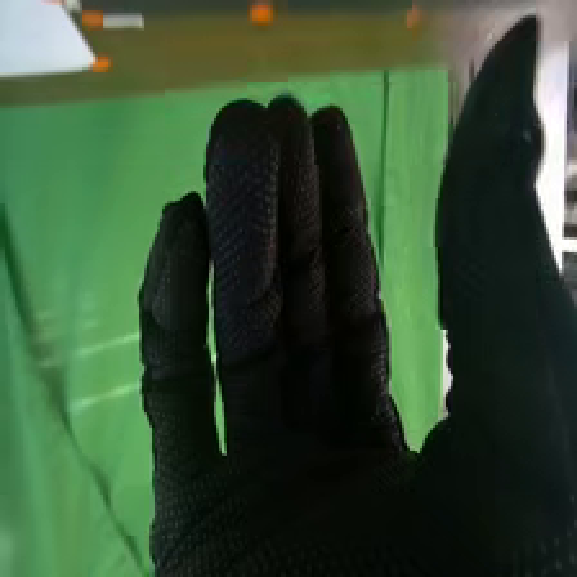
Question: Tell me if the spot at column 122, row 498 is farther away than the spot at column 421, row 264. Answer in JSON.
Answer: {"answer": false}

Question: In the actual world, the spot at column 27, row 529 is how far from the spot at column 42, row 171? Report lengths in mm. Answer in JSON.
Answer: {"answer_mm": 716}

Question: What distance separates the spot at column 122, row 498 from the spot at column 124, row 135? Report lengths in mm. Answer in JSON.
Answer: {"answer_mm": 787}

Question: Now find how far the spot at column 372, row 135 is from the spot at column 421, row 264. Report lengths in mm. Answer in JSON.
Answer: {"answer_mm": 420}

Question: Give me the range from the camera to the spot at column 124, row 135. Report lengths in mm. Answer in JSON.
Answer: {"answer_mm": 1010}

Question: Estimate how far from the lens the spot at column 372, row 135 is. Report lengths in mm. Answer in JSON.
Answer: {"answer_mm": 1265}

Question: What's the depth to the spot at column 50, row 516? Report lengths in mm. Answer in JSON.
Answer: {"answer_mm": 1052}

